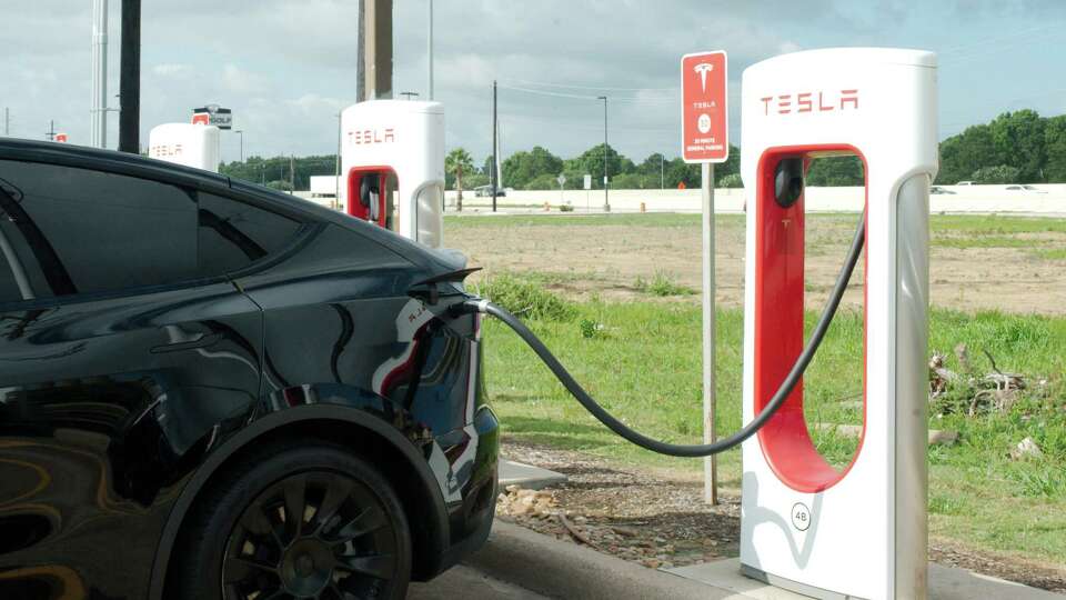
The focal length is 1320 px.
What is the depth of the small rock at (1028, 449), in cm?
812.5
